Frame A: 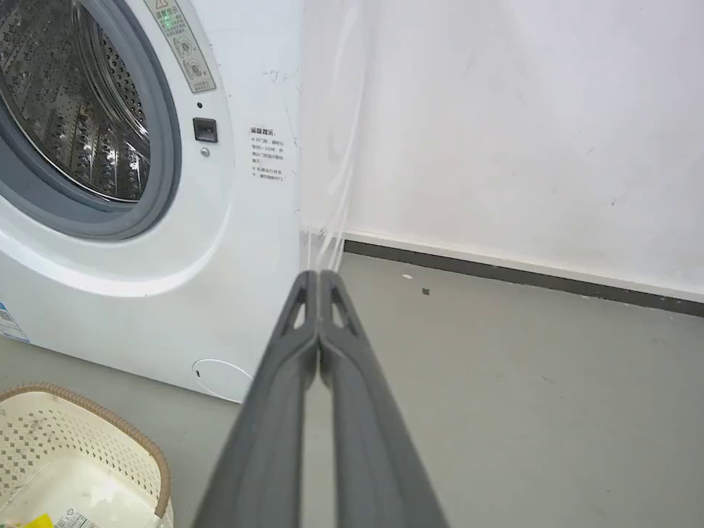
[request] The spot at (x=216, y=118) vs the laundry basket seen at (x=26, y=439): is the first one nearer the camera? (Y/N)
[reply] Y
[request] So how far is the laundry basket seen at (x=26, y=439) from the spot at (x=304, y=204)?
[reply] Somewhere around 0.53 m.
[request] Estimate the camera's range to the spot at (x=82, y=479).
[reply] I'd estimate 0.48 m.
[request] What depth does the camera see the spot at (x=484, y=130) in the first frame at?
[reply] The spot at (x=484, y=130) in the first frame sits about 0.76 m away.
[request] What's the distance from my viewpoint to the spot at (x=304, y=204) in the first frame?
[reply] 0.36 m, roughly.
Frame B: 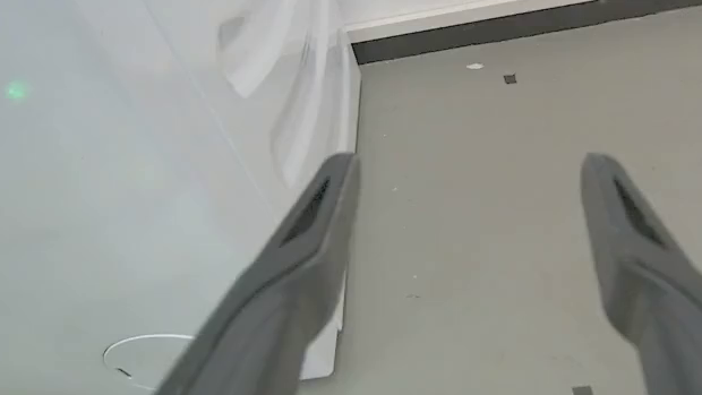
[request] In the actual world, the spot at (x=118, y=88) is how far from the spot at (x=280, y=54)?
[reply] Just about 0.24 m.
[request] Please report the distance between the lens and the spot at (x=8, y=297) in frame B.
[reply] Depth: 0.43 m.
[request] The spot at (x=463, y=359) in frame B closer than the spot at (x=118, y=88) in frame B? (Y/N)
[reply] N
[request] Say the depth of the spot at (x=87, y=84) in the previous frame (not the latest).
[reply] Close to 0.64 m.
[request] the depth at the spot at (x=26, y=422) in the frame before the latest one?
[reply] 0.45 m.
